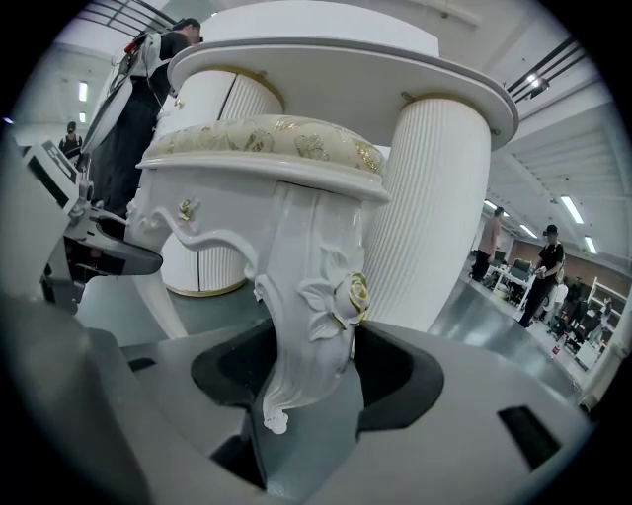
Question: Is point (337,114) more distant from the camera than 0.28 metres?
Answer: Yes.

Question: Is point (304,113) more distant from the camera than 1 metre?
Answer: No.

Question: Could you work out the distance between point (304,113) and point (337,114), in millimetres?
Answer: I get 121 millimetres.

